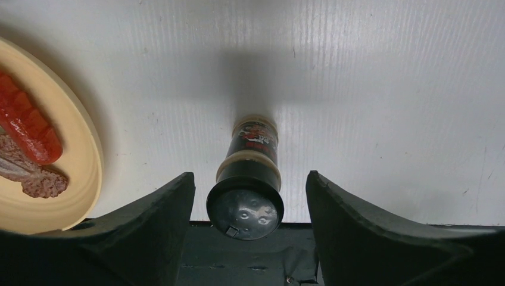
On the horizontal axis of the image, the yellow plate seen at [30, 215] is positioned relative to the gripper on the left.
to get centred horizontally in the frame, the red sausage needs to go right.
Sliding the red sausage over to the yellow plate seen at [30, 215] would move it in the image in this vertical direction: down.
